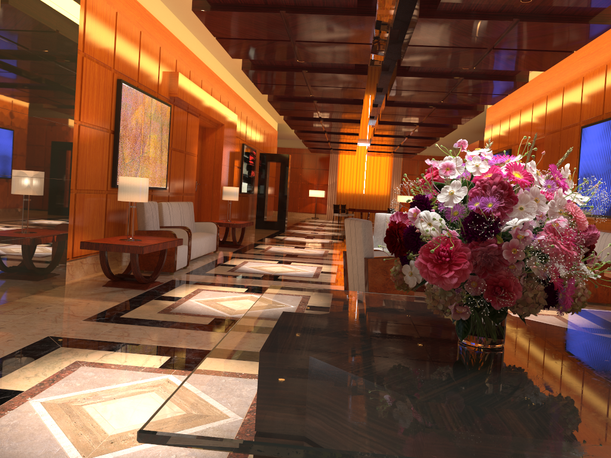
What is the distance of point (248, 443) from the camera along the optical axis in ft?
3.03

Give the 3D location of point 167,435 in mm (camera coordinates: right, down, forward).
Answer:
(-244, 402, 934)

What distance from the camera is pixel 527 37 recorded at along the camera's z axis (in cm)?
647

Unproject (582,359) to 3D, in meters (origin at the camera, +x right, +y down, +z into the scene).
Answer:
(0.82, 0.45, 1.57)

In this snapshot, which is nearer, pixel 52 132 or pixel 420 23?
pixel 52 132

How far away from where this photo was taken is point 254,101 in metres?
17.0

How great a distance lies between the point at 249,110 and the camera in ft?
53.1

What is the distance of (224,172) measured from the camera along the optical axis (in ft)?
41.8

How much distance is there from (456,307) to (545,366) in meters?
0.30

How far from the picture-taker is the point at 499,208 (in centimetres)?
144

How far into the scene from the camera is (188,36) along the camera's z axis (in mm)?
10045

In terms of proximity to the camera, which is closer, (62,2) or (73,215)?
(62,2)

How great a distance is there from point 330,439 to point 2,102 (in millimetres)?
4847

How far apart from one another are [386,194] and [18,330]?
25.2 m

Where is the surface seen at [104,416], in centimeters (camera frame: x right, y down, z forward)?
(-102, 106, 268)

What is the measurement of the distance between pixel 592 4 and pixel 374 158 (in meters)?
22.8

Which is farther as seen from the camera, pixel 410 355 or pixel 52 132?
pixel 52 132

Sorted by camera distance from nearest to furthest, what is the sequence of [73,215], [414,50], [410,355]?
[410,355], [73,215], [414,50]

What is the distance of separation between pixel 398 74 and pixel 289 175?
886 centimetres

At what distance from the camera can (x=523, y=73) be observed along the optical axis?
8.72 metres

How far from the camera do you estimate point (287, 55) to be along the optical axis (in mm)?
7967

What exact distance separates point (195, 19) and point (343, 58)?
3108 mm

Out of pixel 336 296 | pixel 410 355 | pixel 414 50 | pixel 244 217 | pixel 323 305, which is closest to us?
pixel 410 355
